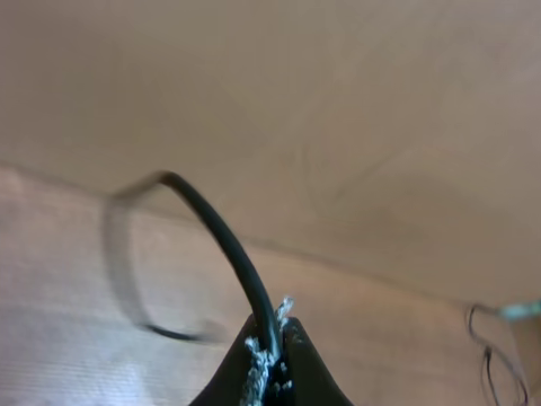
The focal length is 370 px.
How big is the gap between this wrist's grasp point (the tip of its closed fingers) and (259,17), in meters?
0.279

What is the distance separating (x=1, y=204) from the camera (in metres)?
0.445

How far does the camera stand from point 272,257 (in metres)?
0.623

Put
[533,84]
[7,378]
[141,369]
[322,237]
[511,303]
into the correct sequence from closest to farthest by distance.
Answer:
[533,84] → [7,378] → [141,369] → [322,237] → [511,303]

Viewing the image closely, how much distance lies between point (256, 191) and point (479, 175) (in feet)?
0.964

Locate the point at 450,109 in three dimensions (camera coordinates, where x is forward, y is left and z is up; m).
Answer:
(0.378, -0.188, 0.097)

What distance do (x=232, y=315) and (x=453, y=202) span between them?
360 millimetres

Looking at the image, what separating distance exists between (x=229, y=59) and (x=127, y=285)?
0.315 m

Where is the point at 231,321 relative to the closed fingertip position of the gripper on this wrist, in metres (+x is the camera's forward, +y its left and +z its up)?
(0.437, 0.058, -0.139)

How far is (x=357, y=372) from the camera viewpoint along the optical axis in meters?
0.610

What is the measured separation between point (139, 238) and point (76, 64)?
0.248 meters

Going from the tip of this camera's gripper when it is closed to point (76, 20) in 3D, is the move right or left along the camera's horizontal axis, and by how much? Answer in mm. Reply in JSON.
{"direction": "left", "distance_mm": 164}

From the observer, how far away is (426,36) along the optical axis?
1.016ft

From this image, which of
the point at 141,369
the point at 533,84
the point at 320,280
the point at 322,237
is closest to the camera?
the point at 533,84

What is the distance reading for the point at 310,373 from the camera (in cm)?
6.3

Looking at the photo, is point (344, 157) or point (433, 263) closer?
point (344, 157)

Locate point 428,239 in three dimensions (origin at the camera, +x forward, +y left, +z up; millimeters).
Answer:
(612, -268, -62)

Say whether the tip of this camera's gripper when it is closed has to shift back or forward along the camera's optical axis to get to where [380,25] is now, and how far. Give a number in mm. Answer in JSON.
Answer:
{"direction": "forward", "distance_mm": 207}

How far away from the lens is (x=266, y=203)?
0.531 m

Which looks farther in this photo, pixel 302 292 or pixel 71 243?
pixel 302 292

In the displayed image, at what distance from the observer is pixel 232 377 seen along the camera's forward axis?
6.2 cm

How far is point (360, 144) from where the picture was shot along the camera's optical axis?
42.6 cm

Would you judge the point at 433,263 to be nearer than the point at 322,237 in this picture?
No

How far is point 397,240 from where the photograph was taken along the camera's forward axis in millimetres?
618

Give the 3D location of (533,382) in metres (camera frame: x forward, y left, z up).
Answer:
(0.855, -0.633, -0.432)

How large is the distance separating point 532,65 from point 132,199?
1.629 feet

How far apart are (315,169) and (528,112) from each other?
239 millimetres
